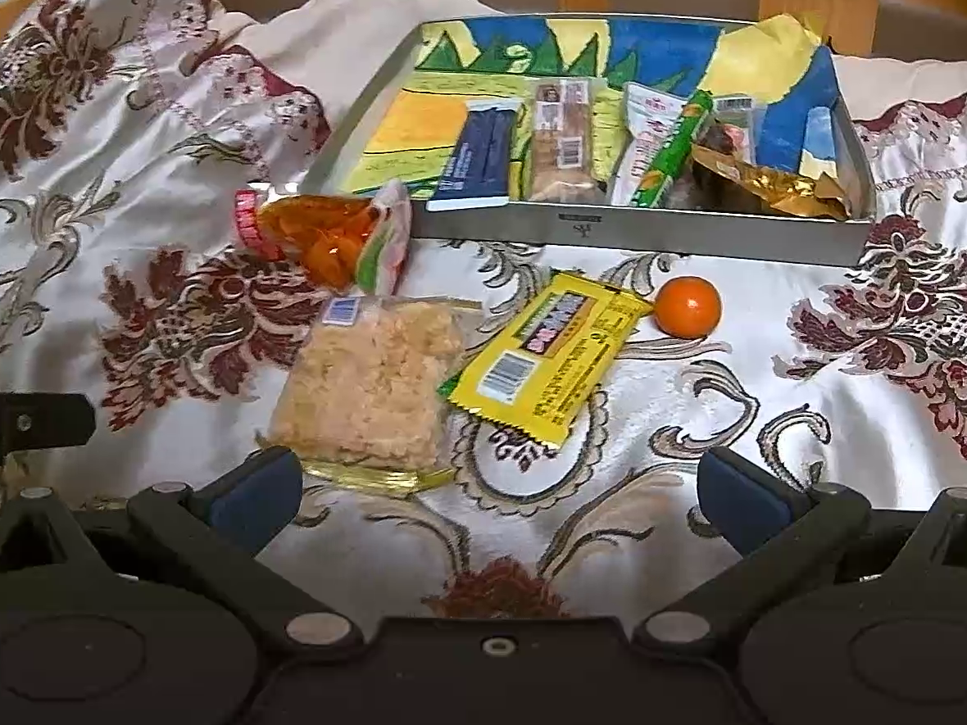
Query: After a left-right flip of the image, is the small orange fruit near (686, 310) to the right or left of the yellow packet near (531, 381)? Format: JSON
Result: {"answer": "left"}
Query: If the left half of the photo were blacked out, could you still see the small orange fruit near (686, 310)? Format: JSON
Result: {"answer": "yes"}
Query: Suppose two grippers wait at opposite side edges of the image. Which one, left or right, has the longer reach to the grey tray near (754, 237)? Format: JSON
Result: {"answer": "left"}
Query: Suppose the picture is rotated 270 degrees clockwise. Is the grey tray near (754, 237) then in the bottom or top half? Format: JSON
Result: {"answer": "top"}
